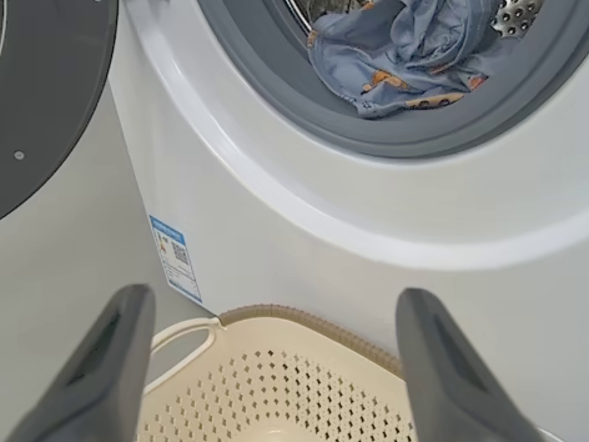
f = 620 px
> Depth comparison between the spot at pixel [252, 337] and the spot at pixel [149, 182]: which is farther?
spot at pixel [149, 182]
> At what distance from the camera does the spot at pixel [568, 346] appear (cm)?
37.4
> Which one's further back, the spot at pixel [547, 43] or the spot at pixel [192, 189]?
spot at pixel [192, 189]
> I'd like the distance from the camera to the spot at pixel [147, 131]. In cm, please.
58.5
